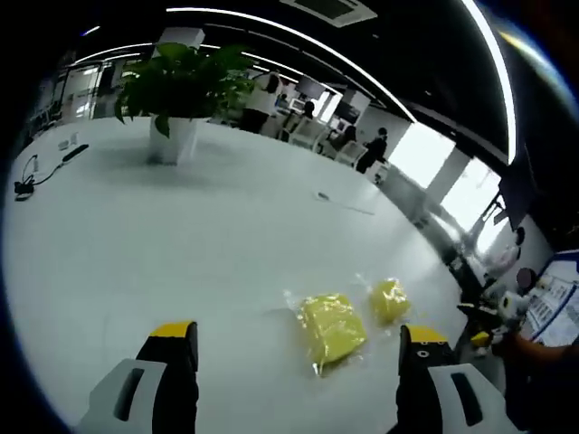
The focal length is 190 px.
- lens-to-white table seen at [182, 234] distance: 10 inches
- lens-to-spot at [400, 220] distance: 35 inches
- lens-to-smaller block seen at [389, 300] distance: 12 inches
